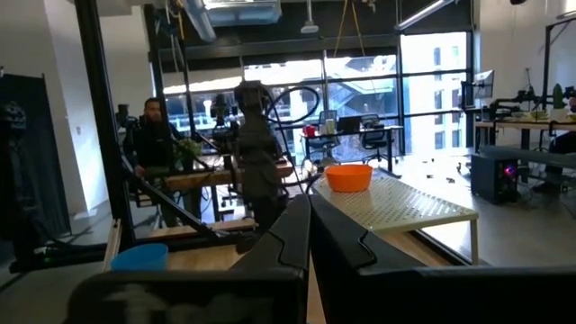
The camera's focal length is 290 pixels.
[request] So which is further, the surface at (400,220) or the surface at (421,103)?
[reply] surface at (421,103)
[request] So which is further, the surface at (102,51) or the surface at (508,32)?
[reply] surface at (508,32)
[request] So which is further, the surface at (49,206) or the surface at (406,123)?
[reply] surface at (406,123)
[request] what is distance of the surface at (550,184) to the camera
Give it in m.
[reply] 3.42
[request] How far is the surface at (49,206) to the surface at (400,220), in m?
[reply] 3.75
[request] Compute the norm of the vector from the surface at (421,103) to the surface at (102,51). Give it in m.
[reply] 4.98
